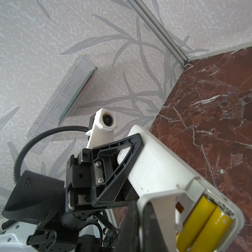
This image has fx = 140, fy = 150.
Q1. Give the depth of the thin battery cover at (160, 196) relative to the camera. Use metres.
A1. 0.090

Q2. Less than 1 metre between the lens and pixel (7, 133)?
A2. Yes

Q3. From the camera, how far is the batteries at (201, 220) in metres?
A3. 0.091

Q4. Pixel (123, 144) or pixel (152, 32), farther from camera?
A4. pixel (152, 32)

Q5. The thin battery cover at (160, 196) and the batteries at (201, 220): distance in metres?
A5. 0.033

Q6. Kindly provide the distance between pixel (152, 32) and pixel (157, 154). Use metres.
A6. 0.675

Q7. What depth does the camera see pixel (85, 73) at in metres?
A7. 0.498

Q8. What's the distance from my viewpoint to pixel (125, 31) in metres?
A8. 0.611

